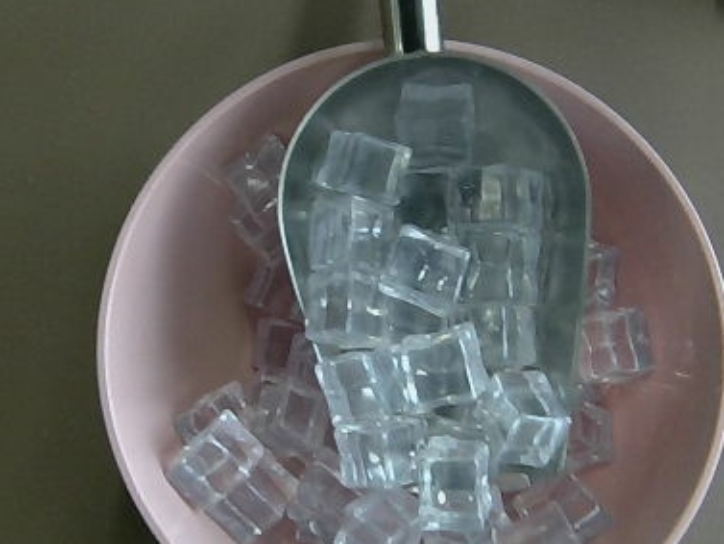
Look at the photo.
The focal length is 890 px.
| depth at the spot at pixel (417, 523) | 11.3 in |
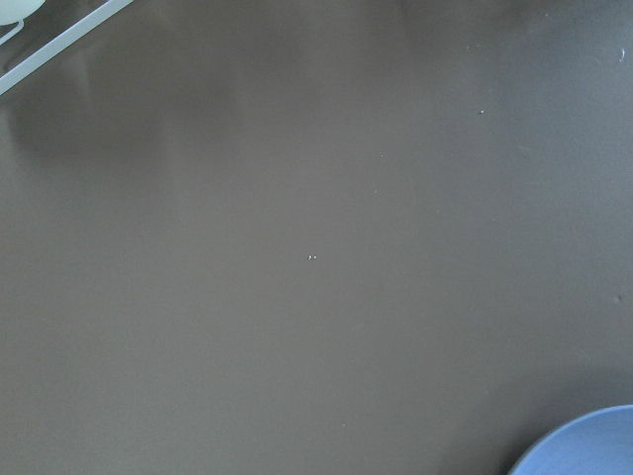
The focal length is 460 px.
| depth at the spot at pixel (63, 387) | 14.1 in |
